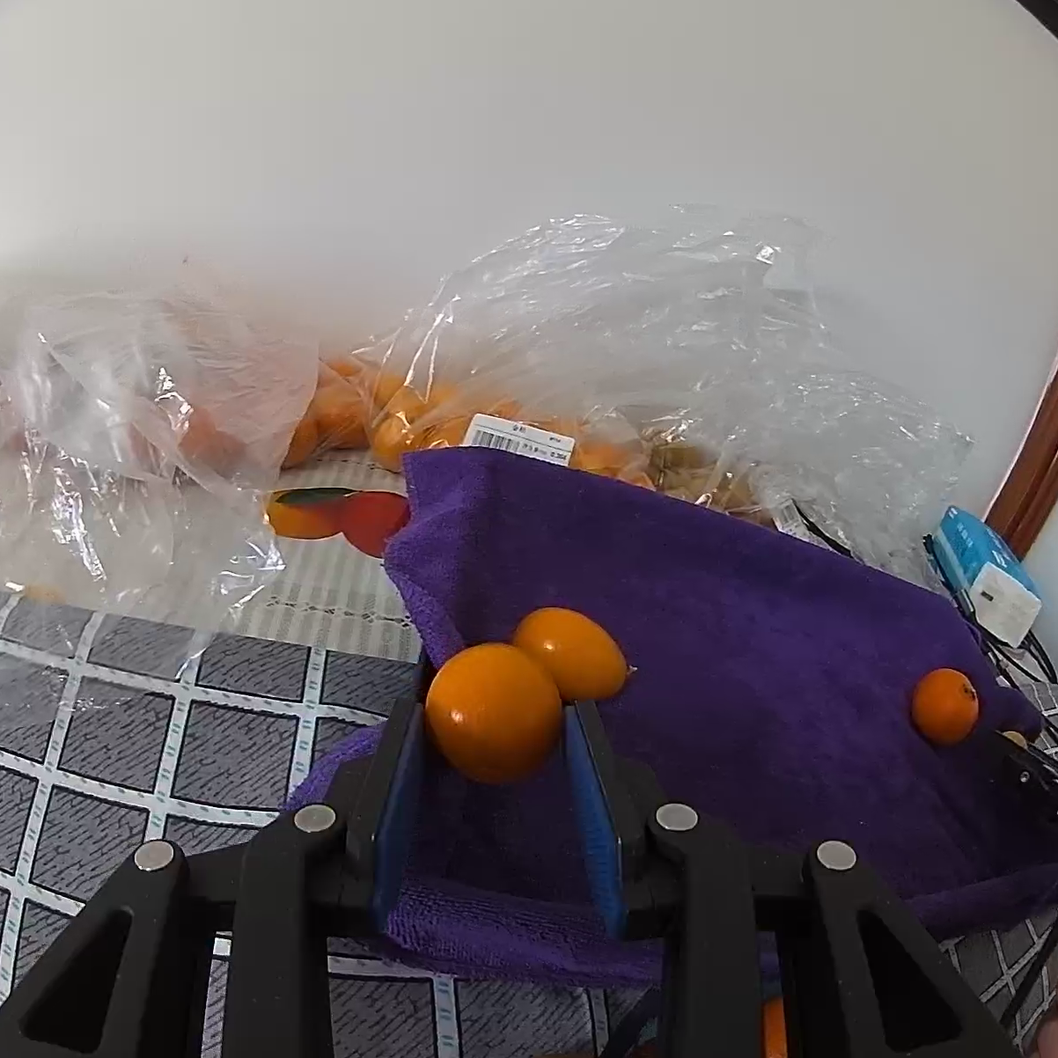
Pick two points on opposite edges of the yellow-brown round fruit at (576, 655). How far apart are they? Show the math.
Physical size ≈ 4.0 cm
Endpoints: (535, 611), (613, 695)
Size in pixels = √((613 - 535)² + (695 - 611)²) = 115 px
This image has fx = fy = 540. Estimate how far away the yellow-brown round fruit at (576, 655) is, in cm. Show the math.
Depth = focal length × physical size / size in pixels = 540 × 4.0 / 115 = 18.8 cm
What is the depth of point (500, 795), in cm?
15.4
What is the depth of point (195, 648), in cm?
16.3
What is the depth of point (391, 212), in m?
0.281
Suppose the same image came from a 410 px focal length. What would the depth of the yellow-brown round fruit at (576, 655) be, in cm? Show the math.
Depth = focal length × physical size / size in pixels = 410 × 4.0 / 115 = 14.3 cm
